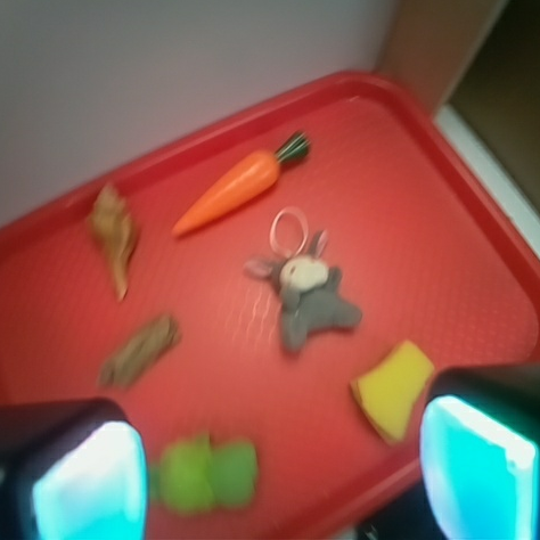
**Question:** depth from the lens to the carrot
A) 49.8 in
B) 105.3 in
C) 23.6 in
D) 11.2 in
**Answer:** D) 11.2 in

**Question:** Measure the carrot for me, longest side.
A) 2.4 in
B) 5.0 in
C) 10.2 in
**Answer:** B) 5.0 in

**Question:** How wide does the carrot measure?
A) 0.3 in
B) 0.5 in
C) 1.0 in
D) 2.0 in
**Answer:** C) 1.0 in

